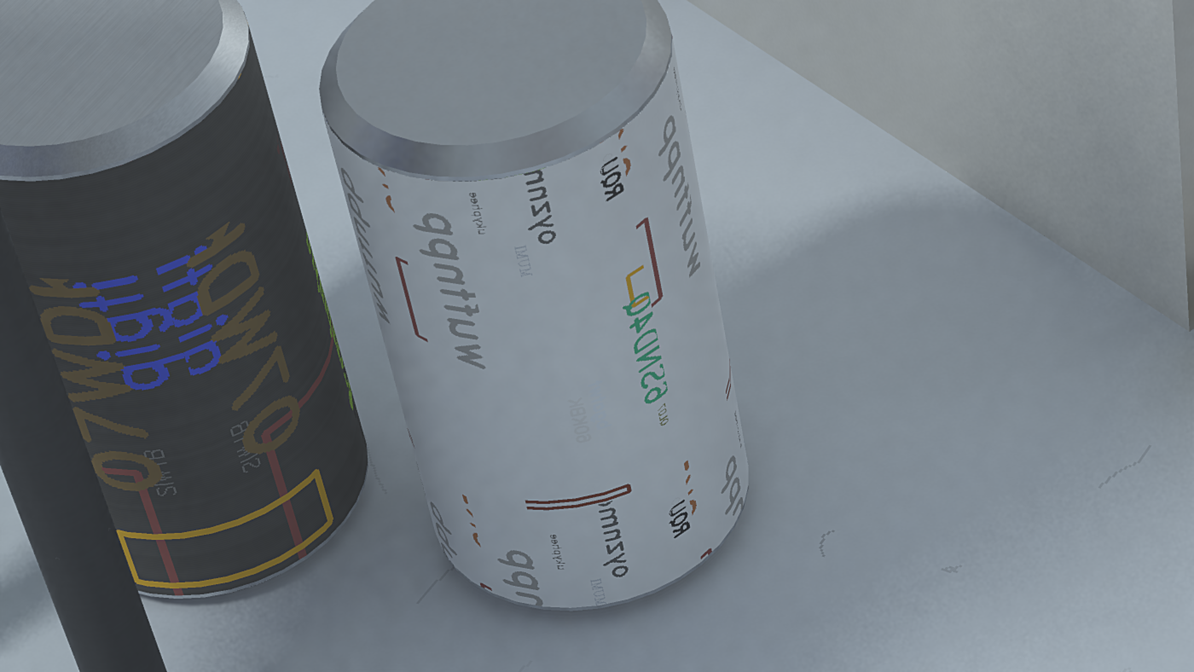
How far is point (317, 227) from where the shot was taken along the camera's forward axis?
78.6cm

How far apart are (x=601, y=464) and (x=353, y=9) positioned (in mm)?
230

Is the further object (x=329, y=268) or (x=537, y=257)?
(x=329, y=268)

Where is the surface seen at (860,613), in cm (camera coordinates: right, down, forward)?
(5.2, 5.5, 67.1)

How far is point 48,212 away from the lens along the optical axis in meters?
0.628

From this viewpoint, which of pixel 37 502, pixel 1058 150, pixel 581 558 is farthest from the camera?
pixel 1058 150

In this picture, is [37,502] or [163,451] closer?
[37,502]

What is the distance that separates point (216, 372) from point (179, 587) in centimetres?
5.8

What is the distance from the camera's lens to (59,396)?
23.66 inches

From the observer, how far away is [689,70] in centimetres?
80.7

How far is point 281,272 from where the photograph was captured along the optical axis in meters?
0.663

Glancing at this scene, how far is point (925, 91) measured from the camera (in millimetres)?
755

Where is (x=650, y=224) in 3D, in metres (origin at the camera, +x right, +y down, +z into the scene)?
(0.010, -0.020, 0.625)

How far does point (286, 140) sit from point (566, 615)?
178mm

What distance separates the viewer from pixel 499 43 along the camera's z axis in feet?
2.045

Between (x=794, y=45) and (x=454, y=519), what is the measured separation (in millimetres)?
175

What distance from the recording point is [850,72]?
779 millimetres
